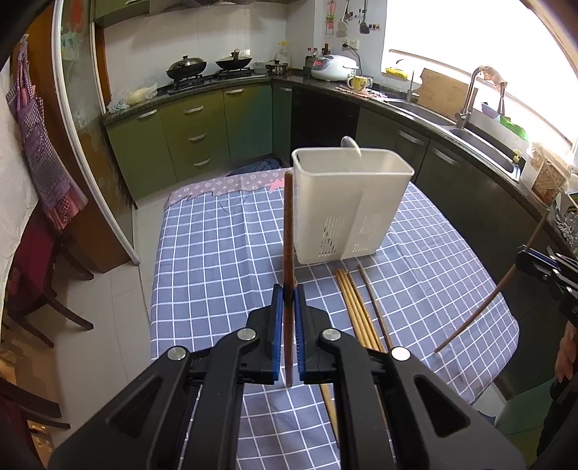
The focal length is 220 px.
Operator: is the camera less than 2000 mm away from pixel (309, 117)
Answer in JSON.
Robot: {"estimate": true}
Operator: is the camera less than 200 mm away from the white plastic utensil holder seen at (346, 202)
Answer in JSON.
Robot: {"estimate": false}
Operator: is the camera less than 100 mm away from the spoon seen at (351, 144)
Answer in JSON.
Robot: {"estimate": false}
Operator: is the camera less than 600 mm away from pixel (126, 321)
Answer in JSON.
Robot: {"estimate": false}
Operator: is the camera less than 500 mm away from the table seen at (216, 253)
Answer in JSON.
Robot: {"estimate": true}
